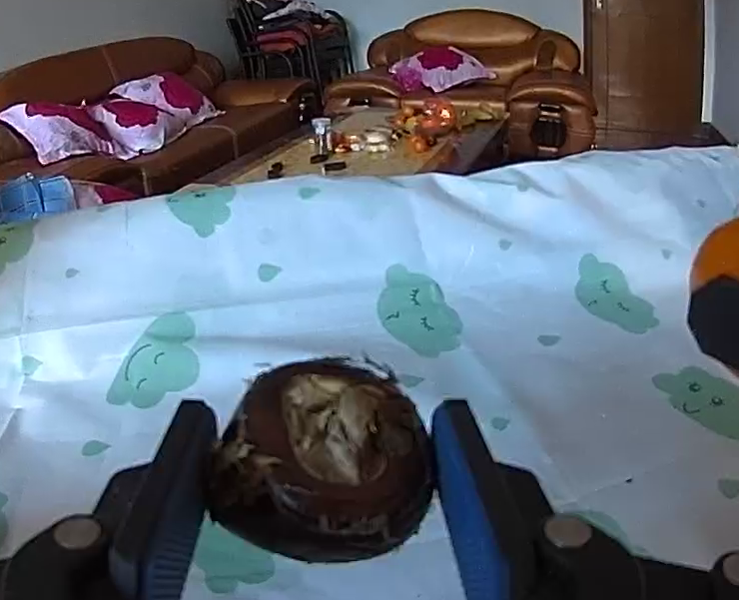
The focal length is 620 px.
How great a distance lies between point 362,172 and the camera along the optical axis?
5.625 ft

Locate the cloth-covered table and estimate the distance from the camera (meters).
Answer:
[440,259], 0.361 meters

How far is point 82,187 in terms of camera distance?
4.775 ft

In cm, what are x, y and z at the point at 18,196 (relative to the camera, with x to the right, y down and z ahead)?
(-87.0, -25.0, 132.4)

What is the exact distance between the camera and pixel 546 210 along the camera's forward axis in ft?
1.232

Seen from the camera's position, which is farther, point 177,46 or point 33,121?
point 177,46

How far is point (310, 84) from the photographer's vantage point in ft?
11.515

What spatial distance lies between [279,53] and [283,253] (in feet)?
12.537

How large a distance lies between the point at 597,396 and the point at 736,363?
0.164m

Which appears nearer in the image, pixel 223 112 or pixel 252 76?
pixel 223 112

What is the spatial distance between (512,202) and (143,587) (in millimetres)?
346

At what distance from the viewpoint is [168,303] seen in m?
0.332

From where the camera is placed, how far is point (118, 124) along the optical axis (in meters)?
2.366

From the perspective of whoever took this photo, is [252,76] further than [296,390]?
Yes

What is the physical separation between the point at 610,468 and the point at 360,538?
162mm

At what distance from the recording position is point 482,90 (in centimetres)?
318.1

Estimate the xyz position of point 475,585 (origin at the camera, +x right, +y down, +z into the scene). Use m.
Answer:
(0.017, 0.043, 0.085)

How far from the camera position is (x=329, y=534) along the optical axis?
10.3 cm
